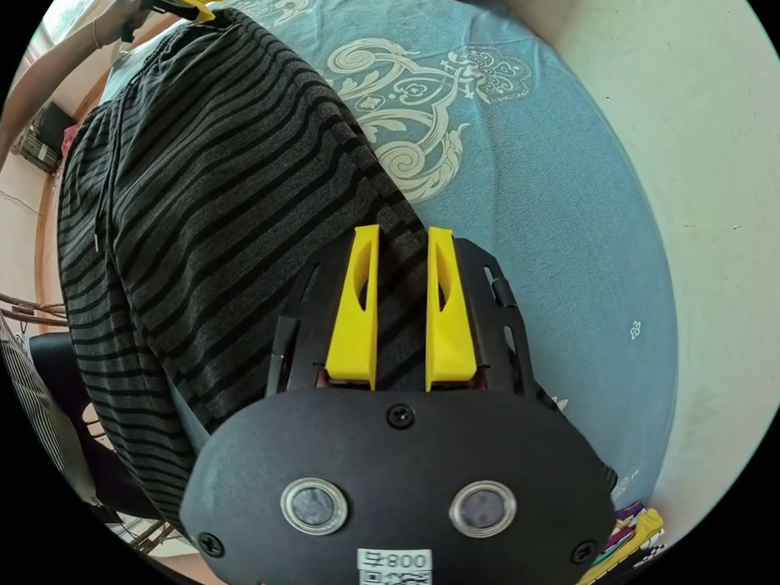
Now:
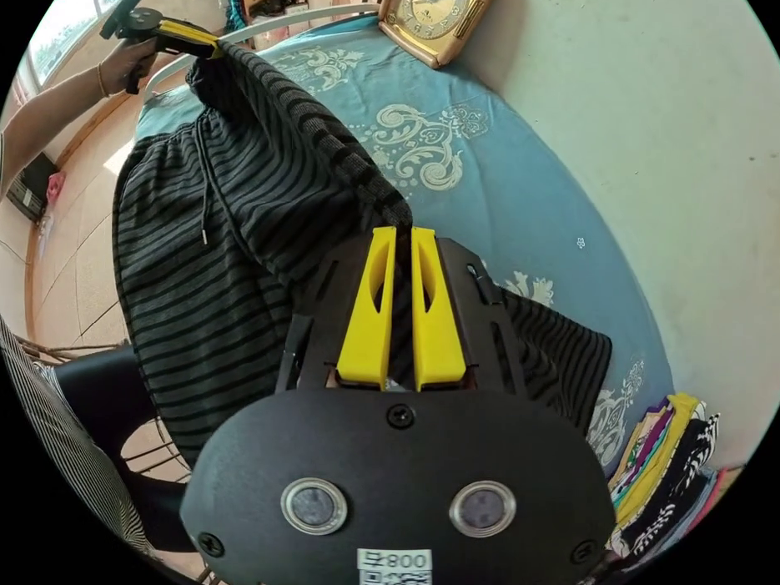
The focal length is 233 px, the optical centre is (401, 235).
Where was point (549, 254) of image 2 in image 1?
[581, 347]
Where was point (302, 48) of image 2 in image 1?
out of view
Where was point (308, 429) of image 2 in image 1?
on the gripper
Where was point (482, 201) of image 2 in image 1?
[485, 234]
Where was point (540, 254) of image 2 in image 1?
[566, 349]
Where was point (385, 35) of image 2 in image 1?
out of view
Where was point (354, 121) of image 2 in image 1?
hidden
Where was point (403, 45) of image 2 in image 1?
out of view
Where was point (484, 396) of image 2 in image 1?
on the gripper
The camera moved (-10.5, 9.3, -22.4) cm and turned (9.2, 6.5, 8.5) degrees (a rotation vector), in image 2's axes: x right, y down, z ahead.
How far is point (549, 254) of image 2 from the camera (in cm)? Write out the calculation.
Match in image 1: (581, 347)
Lens distortion: too large to triangulate
Depth by eye ≈ 43.1 cm
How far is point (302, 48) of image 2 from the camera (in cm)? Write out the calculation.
Match in image 1: out of view, so can't triangulate
Depth by eye ≈ 58.2 cm
